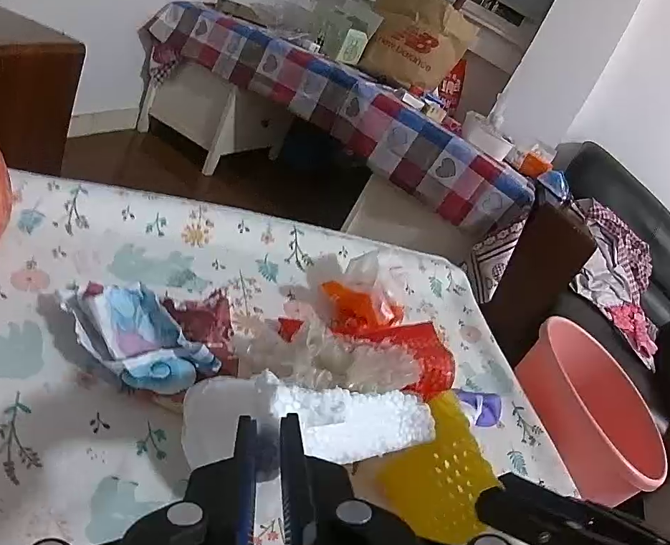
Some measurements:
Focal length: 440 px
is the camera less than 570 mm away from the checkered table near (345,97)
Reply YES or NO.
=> NO
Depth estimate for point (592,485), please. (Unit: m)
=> 0.314
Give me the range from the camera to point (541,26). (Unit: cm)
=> 134.5
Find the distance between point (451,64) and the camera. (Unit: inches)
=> 55.4
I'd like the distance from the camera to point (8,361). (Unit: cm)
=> 16.6
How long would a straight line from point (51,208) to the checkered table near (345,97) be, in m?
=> 1.030
